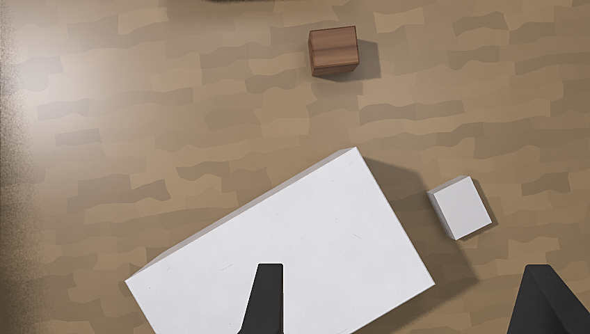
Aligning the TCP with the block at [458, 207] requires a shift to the right.
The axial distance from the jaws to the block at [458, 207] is 24 centimetres.
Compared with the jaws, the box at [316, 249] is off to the left.
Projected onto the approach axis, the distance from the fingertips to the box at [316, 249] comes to 16 centimetres.
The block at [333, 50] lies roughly 28 centimetres from the fingertips.
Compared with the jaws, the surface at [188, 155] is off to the left.
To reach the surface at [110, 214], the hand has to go left.
